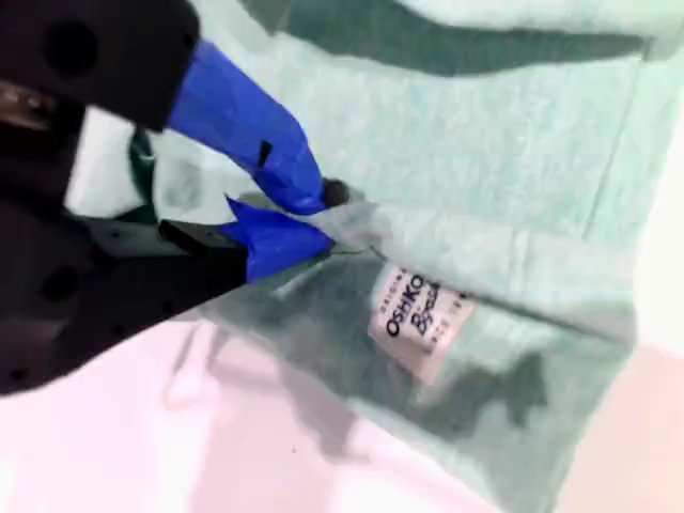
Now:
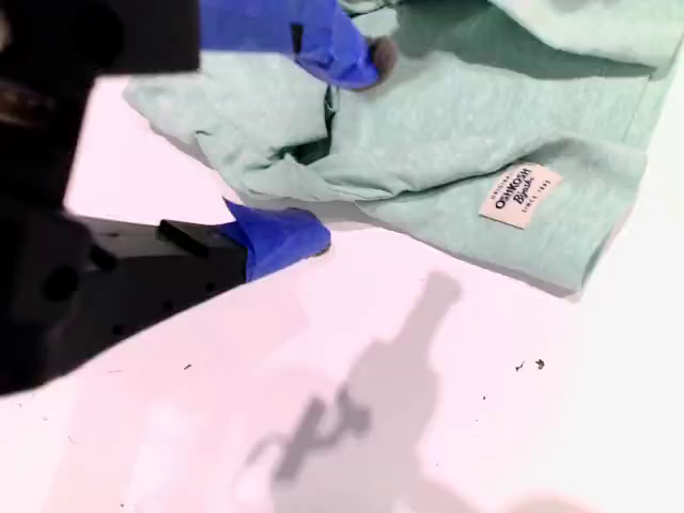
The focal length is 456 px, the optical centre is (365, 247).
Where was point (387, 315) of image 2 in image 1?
[289, 479]
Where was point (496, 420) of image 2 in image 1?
out of view
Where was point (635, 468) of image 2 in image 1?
out of view
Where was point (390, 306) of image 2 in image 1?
[291, 465]
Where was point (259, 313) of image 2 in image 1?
[142, 458]
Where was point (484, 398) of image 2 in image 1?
out of view
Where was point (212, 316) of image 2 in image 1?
[94, 455]
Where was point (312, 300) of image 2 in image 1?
[199, 446]
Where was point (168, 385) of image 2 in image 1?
out of view
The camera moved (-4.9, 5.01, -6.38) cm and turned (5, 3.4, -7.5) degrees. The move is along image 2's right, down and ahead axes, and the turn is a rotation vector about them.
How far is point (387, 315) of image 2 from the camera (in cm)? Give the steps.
Same point in image 1: (289, 479)
Lens distortion: too large to triangulate
Depth by eye ≈ 19.0 cm
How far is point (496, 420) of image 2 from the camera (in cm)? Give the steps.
Same point in image 1: out of view, so can't triangulate
Depth by eye ≈ 16.4 cm
